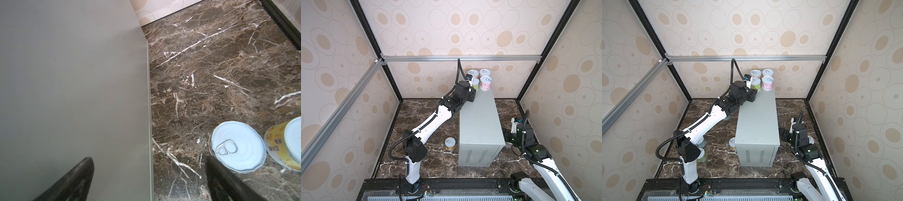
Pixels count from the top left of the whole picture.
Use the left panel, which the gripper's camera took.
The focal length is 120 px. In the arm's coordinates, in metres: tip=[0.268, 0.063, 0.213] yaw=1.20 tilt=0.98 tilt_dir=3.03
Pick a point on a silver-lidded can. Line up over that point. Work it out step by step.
Silver-lidded can: at (237, 146)
Where the gripper would land: (180, 160)
Gap right in the picture ≈ 0.103 m
Gap up in the picture ≈ 0.019 m
Picture right, in the arm's axes = (cos(yaw), sin(yaw)) = (cos(1.20), sin(1.20)) = (0.362, 0.932)
Picture up, in the arm's axes = (-sin(yaw), cos(yaw)) = (-0.932, 0.362)
Move = gap right × picture right + gap up × picture up = 0.103 × (0.362, 0.932) + 0.019 × (-0.932, 0.362) = (0.020, 0.103) m
New position = tip + move = (0.268, 0.063) + (0.020, 0.103) = (0.288, 0.166) m
Distance to move = √(0.020² + 0.103²) = 0.105 m
Lined up already (within 0.02 m)? 0.105 ≥ 0.02, so no
